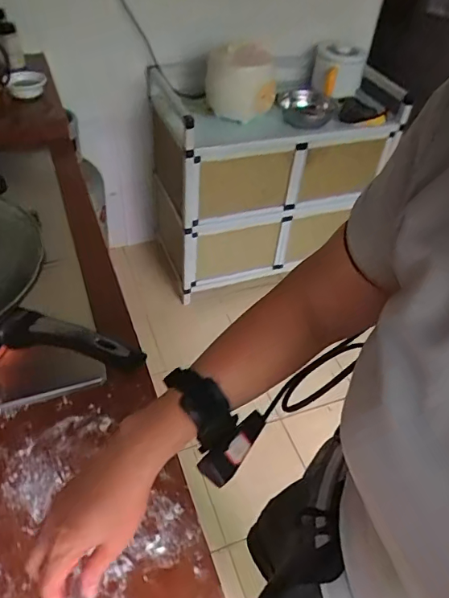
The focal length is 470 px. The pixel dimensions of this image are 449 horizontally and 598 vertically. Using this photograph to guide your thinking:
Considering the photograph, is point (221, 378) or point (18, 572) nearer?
point (221, 378)

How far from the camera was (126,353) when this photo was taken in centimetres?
48.9

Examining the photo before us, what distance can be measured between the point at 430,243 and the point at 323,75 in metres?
1.562

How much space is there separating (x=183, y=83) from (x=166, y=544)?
1.565 metres

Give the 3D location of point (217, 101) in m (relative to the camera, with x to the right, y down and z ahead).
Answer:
(-0.020, -0.583, 1.386)

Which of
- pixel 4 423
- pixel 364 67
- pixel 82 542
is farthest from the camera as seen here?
pixel 364 67

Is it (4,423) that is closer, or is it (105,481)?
(105,481)

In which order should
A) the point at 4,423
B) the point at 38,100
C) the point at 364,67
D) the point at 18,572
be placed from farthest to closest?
the point at 364,67, the point at 38,100, the point at 4,423, the point at 18,572

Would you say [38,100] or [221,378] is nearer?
[221,378]

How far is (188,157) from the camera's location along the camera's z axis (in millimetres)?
1381

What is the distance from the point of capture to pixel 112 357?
1.624 ft

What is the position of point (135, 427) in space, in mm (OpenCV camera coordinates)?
(-76, 110, 403)

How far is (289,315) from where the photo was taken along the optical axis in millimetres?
398

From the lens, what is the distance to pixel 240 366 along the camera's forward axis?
1.329 feet

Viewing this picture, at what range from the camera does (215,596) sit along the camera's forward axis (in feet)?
1.624

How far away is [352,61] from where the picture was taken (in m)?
1.670

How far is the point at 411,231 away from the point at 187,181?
1251 mm

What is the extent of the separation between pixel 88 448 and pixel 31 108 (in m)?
1.035

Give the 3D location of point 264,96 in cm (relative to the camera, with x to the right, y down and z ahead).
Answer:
(12.4, -63.2, 146.2)

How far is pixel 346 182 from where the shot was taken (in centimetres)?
171.3

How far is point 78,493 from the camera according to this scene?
37.5 centimetres

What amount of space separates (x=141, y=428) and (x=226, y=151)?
117.4 cm

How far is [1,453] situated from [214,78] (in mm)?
1185
